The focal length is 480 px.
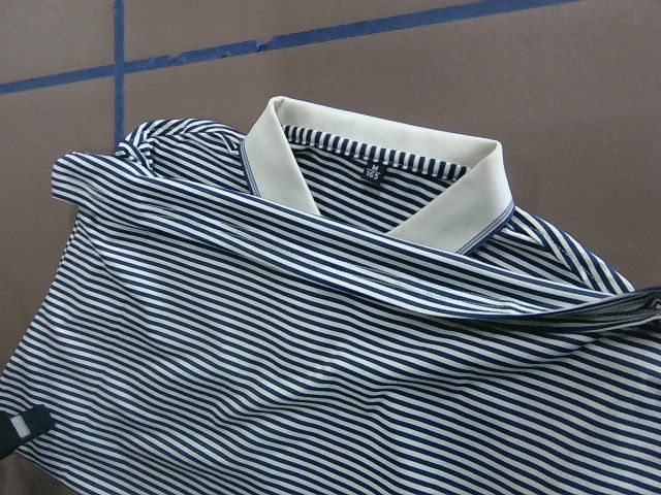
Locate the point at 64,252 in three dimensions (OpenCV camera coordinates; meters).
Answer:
(-0.215, 0.005, 0.384)

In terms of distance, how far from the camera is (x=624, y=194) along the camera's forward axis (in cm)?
28.1

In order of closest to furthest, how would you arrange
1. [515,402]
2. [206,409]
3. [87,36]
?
[515,402] < [206,409] < [87,36]

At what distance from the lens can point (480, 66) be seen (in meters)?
0.308

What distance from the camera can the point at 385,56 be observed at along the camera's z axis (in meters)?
0.325

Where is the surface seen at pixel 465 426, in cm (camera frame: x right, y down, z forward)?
(8.3, 11.2, 29.6)

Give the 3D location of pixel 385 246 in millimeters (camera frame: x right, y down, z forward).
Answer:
(34, 1, 303)

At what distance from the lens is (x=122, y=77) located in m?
0.384

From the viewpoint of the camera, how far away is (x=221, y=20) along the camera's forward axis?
1.174 ft

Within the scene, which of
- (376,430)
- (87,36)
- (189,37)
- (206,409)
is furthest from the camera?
(87,36)

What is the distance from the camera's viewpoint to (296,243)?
319 mm

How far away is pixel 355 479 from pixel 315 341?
0.094 meters

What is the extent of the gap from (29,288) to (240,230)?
0.215 m

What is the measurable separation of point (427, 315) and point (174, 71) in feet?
0.867

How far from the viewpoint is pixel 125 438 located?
356mm

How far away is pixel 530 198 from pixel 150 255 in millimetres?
267

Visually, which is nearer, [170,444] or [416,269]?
[416,269]

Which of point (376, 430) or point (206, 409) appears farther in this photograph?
point (206, 409)

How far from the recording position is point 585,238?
28.6cm

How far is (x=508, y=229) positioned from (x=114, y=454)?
0.328 m

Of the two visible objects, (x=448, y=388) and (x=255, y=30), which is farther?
(x=255, y=30)

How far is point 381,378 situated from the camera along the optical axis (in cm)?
30.4

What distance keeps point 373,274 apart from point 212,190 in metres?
0.125
